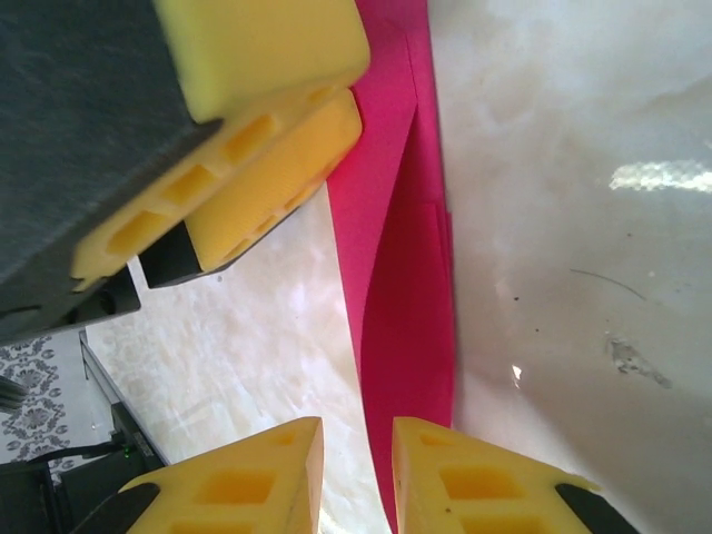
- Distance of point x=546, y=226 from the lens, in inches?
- About 3.4in.
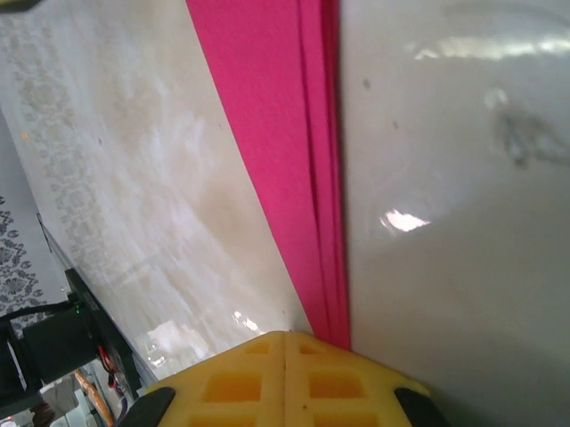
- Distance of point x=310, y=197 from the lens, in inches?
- About 2.7in.
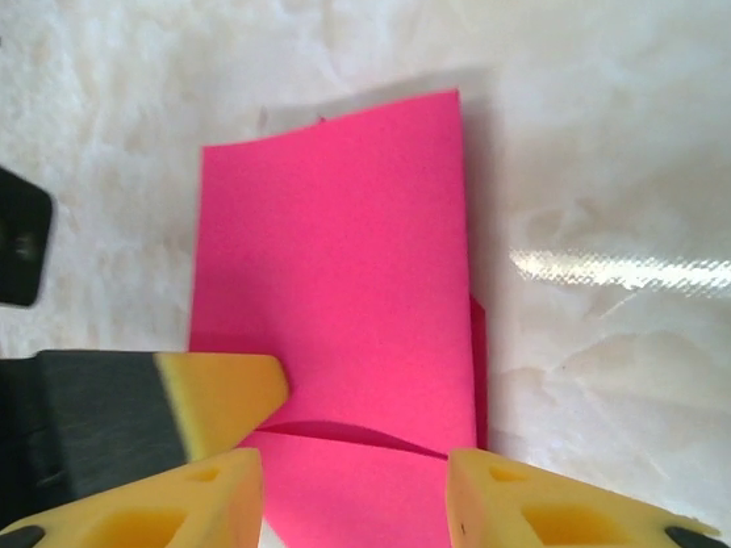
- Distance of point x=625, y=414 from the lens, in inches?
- About 4.8in.
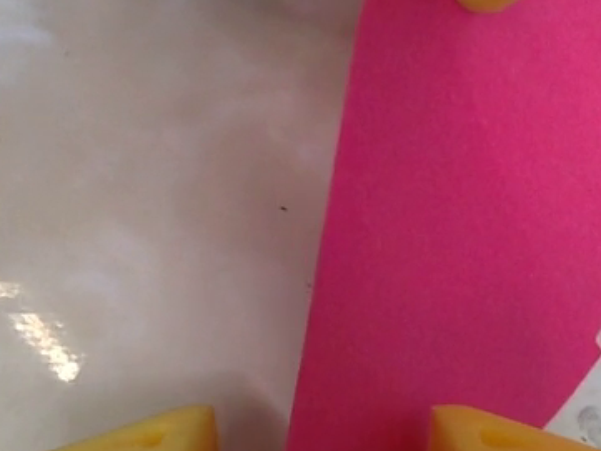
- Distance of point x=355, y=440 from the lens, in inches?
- About 4.1in.
